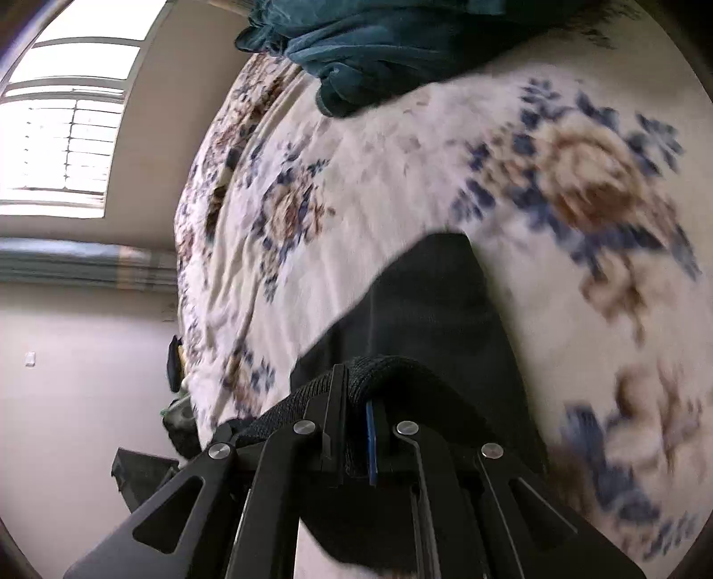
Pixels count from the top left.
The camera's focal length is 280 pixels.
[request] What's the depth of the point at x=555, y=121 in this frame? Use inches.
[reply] 6.7 inches
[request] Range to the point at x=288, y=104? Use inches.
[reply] 18.2 inches
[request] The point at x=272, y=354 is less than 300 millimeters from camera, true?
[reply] no
